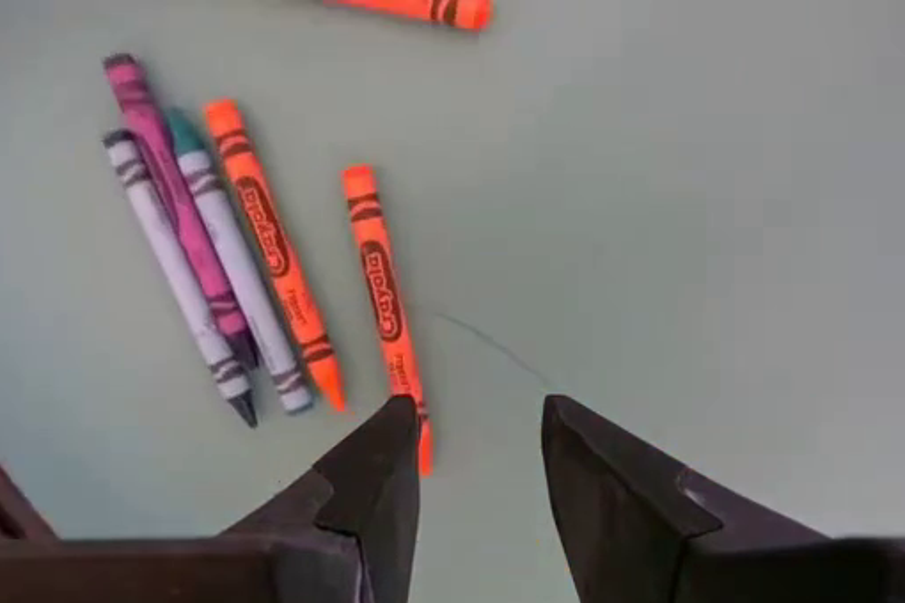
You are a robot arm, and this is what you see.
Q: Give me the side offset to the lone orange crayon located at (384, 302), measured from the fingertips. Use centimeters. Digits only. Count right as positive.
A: -2.2
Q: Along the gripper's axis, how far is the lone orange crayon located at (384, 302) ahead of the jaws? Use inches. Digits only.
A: 2.0
